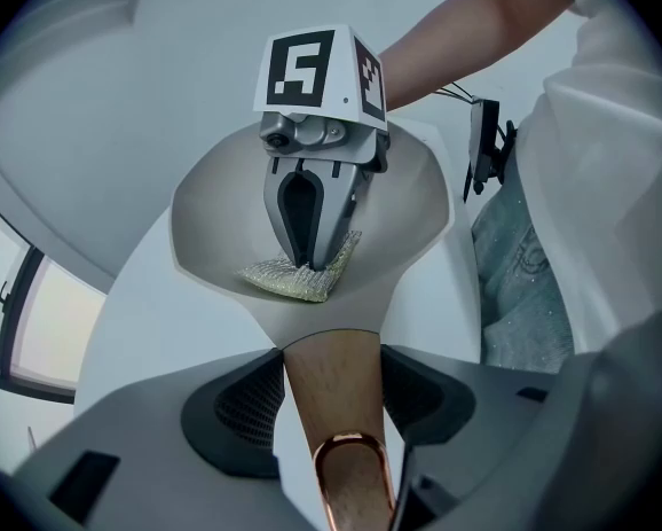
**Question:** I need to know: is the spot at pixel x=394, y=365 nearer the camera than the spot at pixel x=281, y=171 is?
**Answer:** yes

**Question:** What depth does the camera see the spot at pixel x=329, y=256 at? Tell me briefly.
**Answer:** Close to 15.7 centimetres.

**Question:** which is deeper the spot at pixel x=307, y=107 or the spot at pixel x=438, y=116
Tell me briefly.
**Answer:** That's the spot at pixel x=438, y=116.

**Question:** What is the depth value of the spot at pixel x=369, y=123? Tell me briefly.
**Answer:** Depth: 9.8 centimetres.

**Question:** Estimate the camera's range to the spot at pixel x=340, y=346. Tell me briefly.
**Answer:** 8.0 centimetres from the camera.

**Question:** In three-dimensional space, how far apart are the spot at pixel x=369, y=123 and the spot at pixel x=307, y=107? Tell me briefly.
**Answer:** 4.3 centimetres or so.

